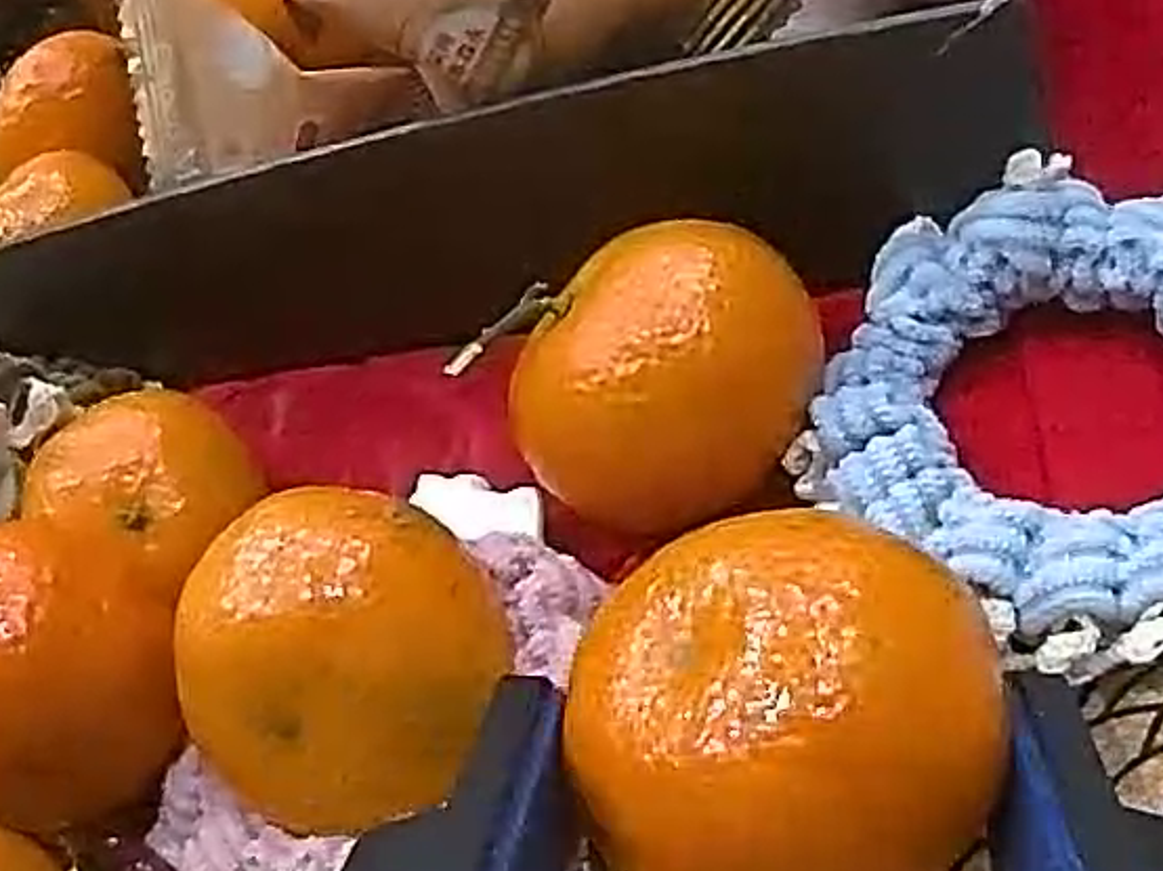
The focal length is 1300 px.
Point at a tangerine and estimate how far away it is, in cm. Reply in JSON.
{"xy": [786, 727], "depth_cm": 10.0}
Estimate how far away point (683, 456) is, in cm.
14.2
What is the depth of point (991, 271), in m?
0.150
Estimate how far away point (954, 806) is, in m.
0.102
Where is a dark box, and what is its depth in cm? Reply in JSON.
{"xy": [446, 219], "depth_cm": 17.3}
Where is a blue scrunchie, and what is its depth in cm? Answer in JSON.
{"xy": [1075, 408], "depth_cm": 14.8}
